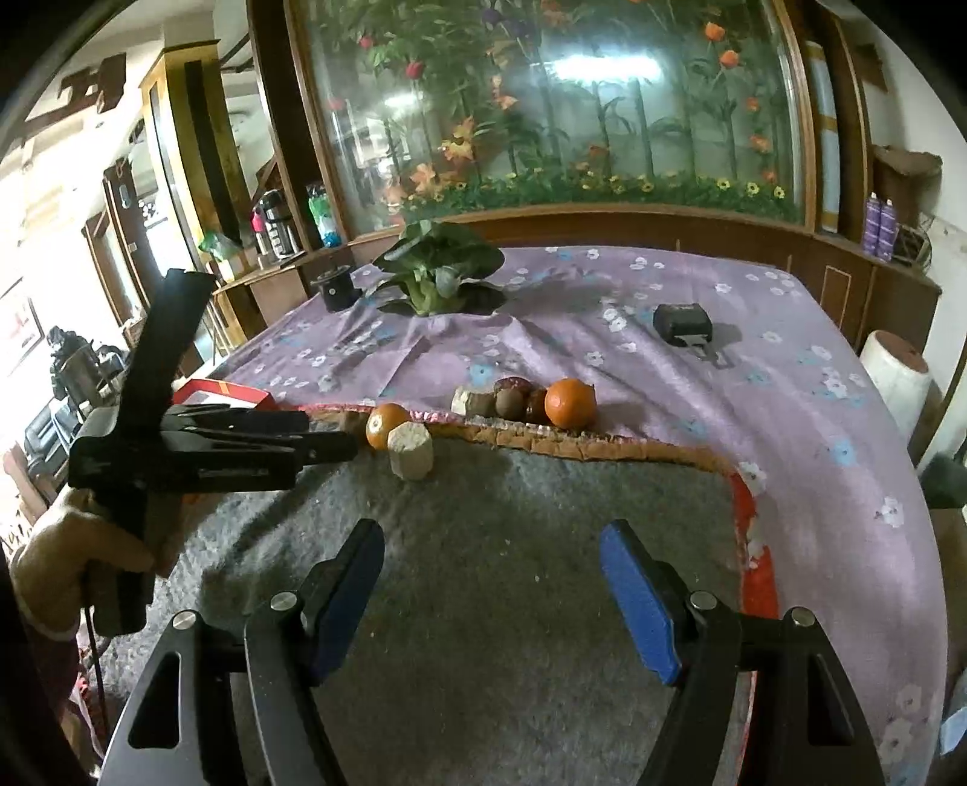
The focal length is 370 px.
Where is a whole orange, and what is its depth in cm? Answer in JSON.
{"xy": [569, 405], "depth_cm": 23.2}
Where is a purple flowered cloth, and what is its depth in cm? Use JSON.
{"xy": [787, 402], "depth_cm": 22.1}
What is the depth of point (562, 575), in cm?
16.8
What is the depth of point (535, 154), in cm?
102.8
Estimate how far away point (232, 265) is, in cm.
154.0
